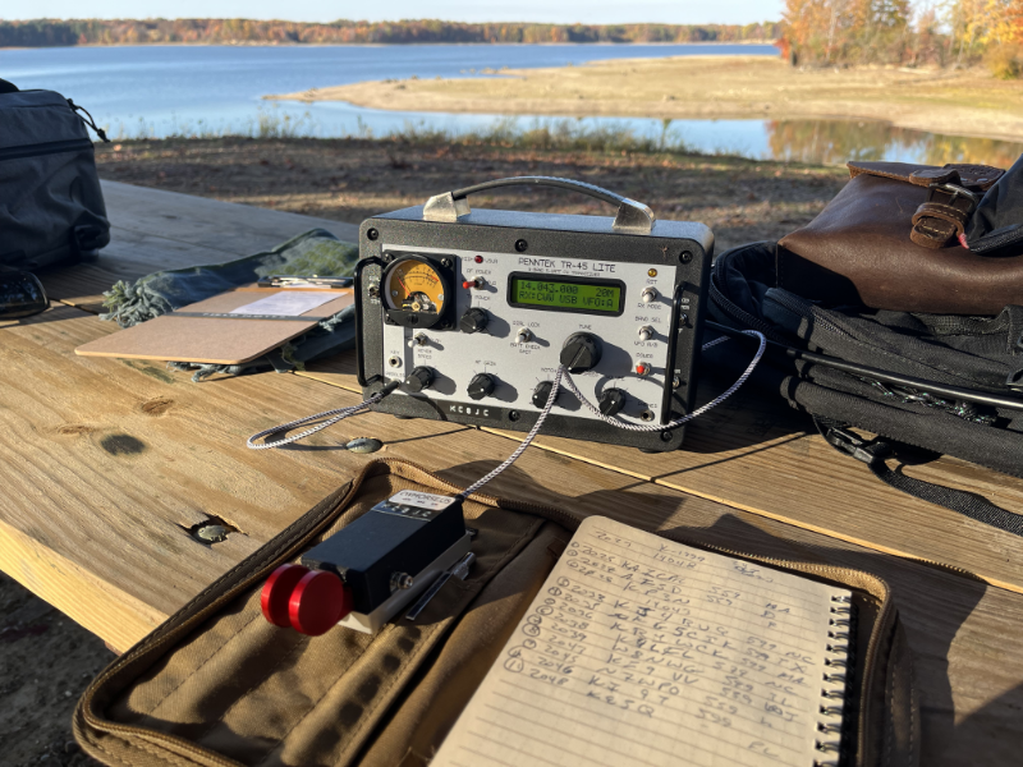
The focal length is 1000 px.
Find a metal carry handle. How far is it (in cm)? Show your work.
Position in the image: (623, 220)
Opposite edges: (431, 197), (648, 207)
Size in pixels = √((648 - 431)² + (207 - 197)²) = 217 px
True size ≈ 13.5 cm
Depth = focal length × true size / size in pixels = 1000 × 13.5 / 217 = 62.2 cm
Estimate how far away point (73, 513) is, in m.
0.567
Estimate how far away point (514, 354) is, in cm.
64.0
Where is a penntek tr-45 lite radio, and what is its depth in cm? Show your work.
Position in the image: (532, 315)
Opposite edges: (358, 302), (701, 327)
Size in pixels = √((701 - 358)² + (327 - 302)²) = 344 px
True size ≈ 21.6 cm
Depth = focal length × true size / size in pixels = 1000 × 21.6 / 344 = 62.8 cm
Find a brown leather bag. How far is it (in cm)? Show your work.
Position in the image: (900, 244)
Opposite edges: (780, 244), (1021, 255)
Size in pixels = √((1021 - 780)² + (255 - 244)²) = 241 px
True size ≈ 16.3 cm
Depth = focal length × true size / size in pixels = 1000 × 16.3 / 241 = 67.6 cm
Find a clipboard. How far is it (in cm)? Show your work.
Position in the image: (220, 329)
Opposite edges: (74, 352), (353, 301)
Size in pixels = √((353 - 74)² + (352 - 301)²) = 284 px
True size ≈ 21.2 cm
Depth = focal length × true size / size in pixels = 1000 × 21.2 / 284 = 74.6 cm
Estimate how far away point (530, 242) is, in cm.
62.0
